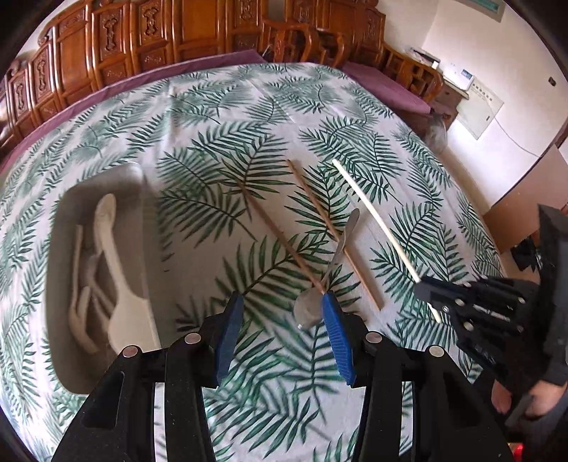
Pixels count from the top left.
Q1. how far is point x=402, y=111 from point x=331, y=368 in real life
A1. 107.1 cm

Q2. how far is point x=148, y=293 from point x=321, y=82 in real life
A2. 56.4 cm

Q3. how far is point x=129, y=206 from point x=211, y=61 in real life
A3. 93.8 cm

Q4. Would point x=331, y=368 be more than 8 cm from the camera in this shot?
A4. Yes

Q5. Estimate how far from the lens point x=148, y=293 is.
A5. 12.2 cm

Q6. Which is at a greater distance from the camera, point x=129, y=206 or point x=162, y=72?
A6. Point x=162, y=72

